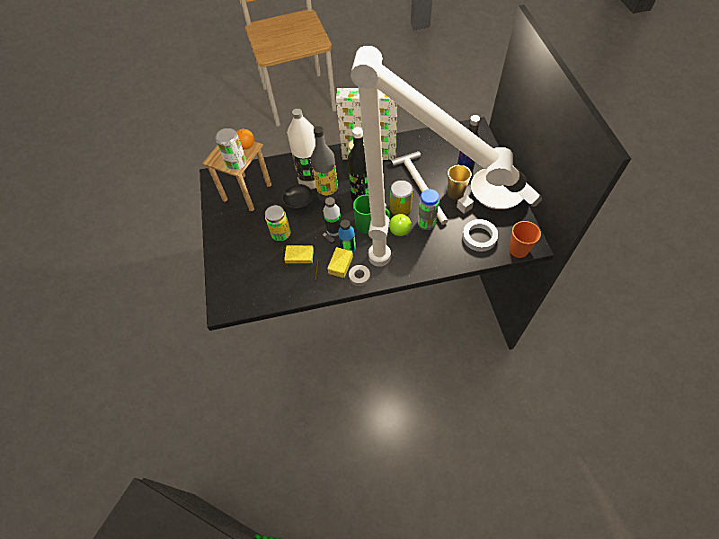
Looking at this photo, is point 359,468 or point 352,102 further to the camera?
point 359,468

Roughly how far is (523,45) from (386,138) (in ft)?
1.722

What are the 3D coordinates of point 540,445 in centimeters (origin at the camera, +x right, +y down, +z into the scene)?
(76.0, 73.7, 200.4)

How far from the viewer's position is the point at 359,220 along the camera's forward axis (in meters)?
1.558

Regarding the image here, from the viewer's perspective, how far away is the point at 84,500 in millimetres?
1971

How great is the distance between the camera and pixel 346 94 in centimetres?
155.3

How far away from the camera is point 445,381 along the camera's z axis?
216.2cm

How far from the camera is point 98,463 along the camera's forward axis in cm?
204.6

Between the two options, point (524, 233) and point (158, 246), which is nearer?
point (524, 233)

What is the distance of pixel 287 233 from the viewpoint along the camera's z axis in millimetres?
1584

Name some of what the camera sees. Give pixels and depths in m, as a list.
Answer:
- hammer [417, 177]: 1.690 m
- bottle [302, 147]: 1.544 m
- sponge [340, 262]: 1.505 m

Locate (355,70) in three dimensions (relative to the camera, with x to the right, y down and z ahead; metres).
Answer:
(-0.008, -0.387, 0.929)

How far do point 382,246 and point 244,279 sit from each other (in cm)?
45.8

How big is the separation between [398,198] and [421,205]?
0.089 meters

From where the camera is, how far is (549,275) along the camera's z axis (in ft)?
5.477

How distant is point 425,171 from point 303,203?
45.9cm

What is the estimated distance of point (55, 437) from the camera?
2109 millimetres

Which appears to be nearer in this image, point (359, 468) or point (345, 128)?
point (345, 128)
